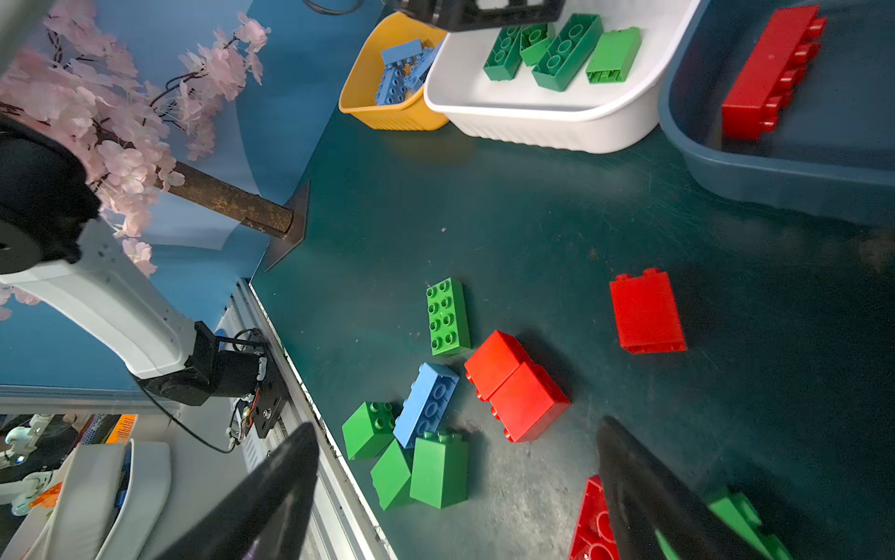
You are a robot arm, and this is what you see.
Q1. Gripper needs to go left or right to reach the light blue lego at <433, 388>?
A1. Left

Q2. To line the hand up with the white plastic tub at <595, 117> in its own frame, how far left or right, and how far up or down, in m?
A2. Right 0.101 m; up 0.071 m

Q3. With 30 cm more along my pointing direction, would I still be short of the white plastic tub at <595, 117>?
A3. No

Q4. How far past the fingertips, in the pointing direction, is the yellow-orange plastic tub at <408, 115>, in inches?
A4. 14.8 in

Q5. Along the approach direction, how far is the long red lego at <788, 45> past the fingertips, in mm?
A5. 149 mm

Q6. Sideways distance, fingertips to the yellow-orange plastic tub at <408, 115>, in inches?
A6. Left 1.9 in

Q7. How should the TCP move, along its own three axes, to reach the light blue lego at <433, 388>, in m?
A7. Left 0.011 m; down 0.124 m; forward 0.130 m

